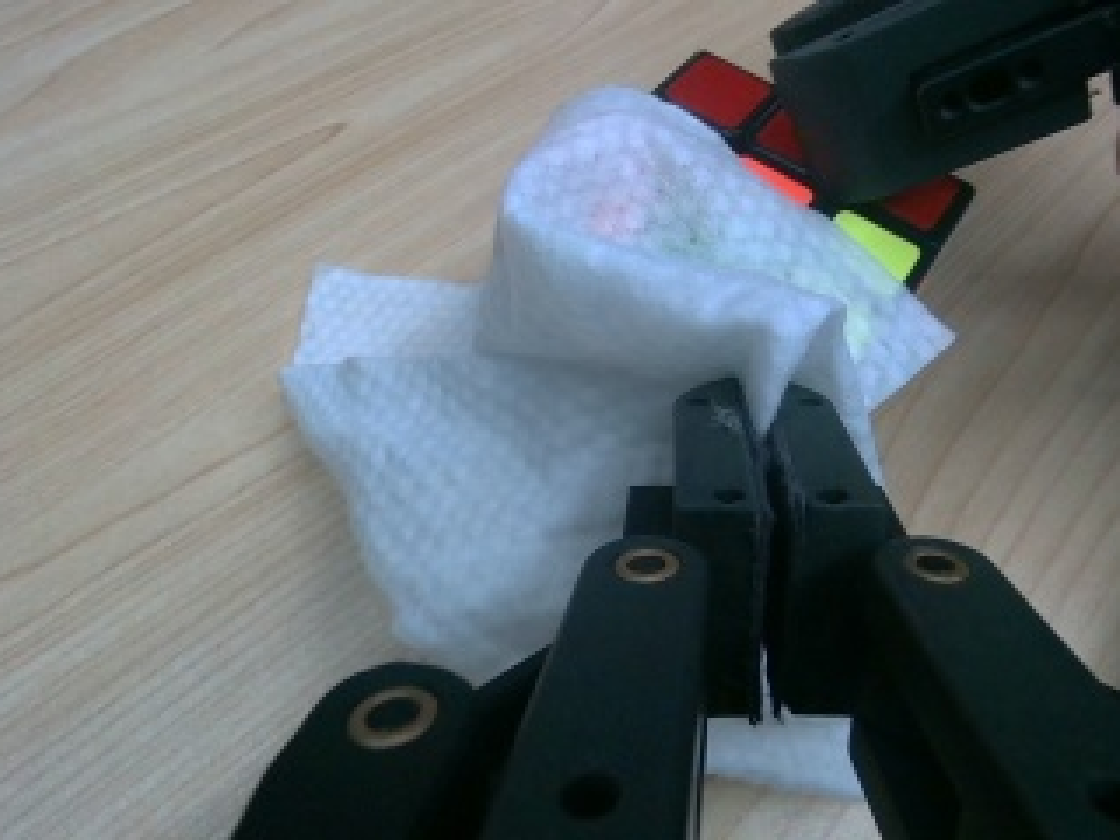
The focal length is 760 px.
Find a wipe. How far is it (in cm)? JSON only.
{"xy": [449, 463], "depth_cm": 12.2}
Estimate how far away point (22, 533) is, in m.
0.137
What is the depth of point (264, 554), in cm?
14.0
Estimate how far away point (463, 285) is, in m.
0.174
